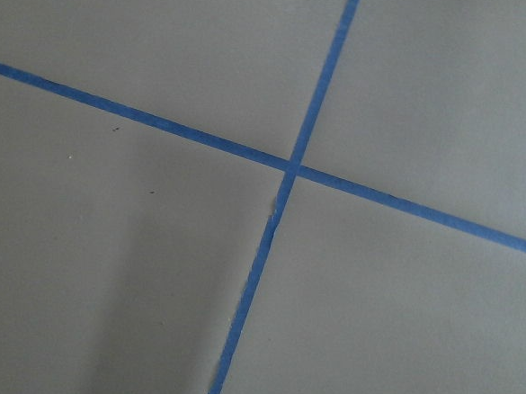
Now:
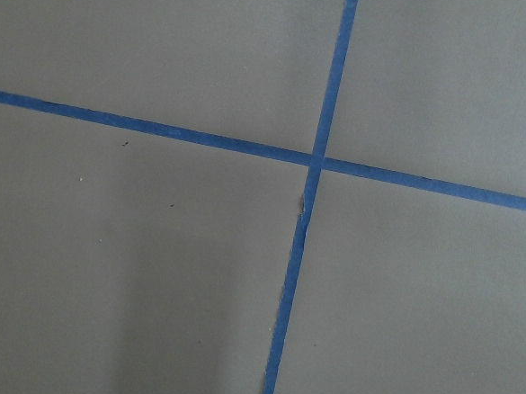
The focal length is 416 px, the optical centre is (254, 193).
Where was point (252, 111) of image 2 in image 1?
[238, 113]
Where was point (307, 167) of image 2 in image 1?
[282, 172]
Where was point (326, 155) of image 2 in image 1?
[302, 163]
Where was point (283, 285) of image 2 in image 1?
[247, 280]
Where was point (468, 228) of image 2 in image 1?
[426, 248]
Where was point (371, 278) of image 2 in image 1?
[330, 283]
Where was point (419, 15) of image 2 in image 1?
[405, 44]
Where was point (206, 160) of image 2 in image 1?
[190, 154]
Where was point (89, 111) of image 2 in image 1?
[86, 94]
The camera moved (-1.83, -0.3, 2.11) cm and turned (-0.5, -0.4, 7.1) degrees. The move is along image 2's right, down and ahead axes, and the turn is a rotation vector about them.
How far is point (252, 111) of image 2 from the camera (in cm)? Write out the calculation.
In image 1: (238, 113)
Lens distortion: small
With the camera's turn undone = (238, 113) rotated by (0.5, 0.4, -7.1) degrees = (231, 112)
Disparity in x = 231 − 252 = -21 px
Pixels from centre = 231 − 254 = -23 px
Depth = (focal length × move right − pixels from centre × move ahead) ÷ disparity = (416 × (-1.83) − (-23) × 2.11) ÷ (-21) = (-761.28 − (-48.53)) ÷ (-21) = -712.75 ÷ (-21) = 33.9 cm
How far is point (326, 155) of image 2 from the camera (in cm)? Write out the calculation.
In image 1: (302, 163)
Lens distortion: small
With the camera's turn undone = (302, 163) rotated by (0.5, 0.4, -7.1) degrees = (301, 153)
Disparity in x = 301 − 326 = -25 px
Pixels from centre = 301 − 254 = 47 px
Depth = (focal length × move right − pixels from centre × move ahead) ÷ disparity = (416 × (-1.83) − 47 × 2.11) ÷ (-25) = (-761.28 − 99.17) ÷ (-25) = -860.45 ÷ (-25) = 34.4 cm
